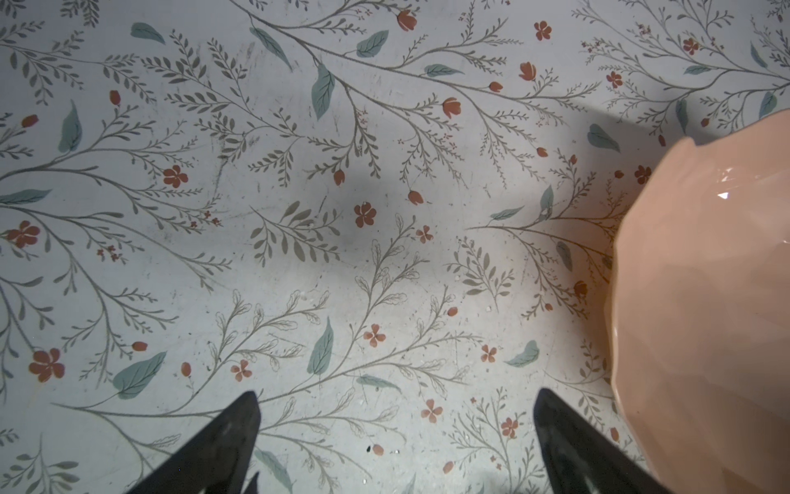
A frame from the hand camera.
fingertip plane to the fruit bowl at (705, 299) ... 116 millimetres
lateral correction for the fruit bowl at (705, 299) ... right
